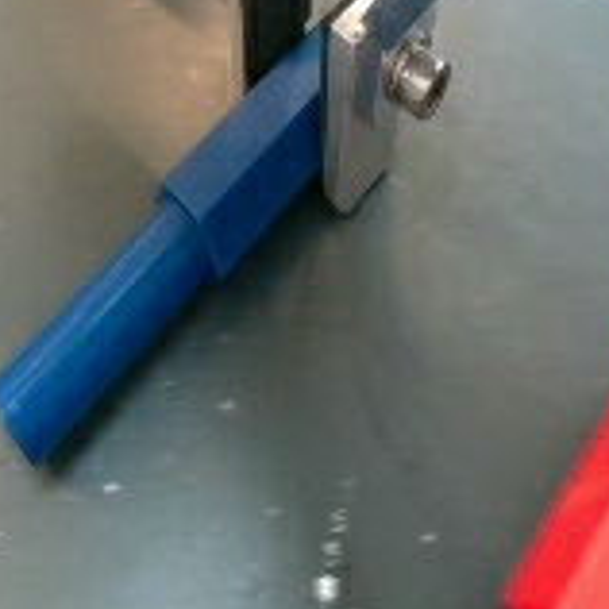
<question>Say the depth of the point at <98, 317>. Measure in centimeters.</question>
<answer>11.6</answer>
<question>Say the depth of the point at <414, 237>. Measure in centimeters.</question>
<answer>14.2</answer>
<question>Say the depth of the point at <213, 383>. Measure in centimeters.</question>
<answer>12.7</answer>
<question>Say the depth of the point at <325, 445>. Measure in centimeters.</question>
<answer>12.2</answer>
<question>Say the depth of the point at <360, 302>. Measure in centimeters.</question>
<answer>13.5</answer>
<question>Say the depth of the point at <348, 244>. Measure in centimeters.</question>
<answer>14.1</answer>
